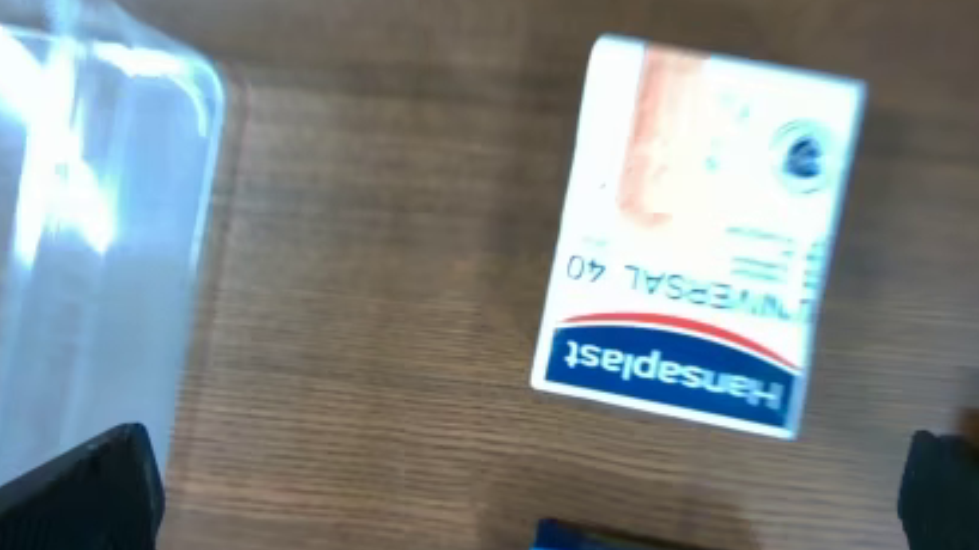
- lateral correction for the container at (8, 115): left
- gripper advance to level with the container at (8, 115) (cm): 18.9
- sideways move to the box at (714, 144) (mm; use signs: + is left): -47
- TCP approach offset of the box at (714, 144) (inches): 5.4
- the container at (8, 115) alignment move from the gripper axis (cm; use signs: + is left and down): 19.7, 2.3
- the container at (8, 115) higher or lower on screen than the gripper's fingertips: higher
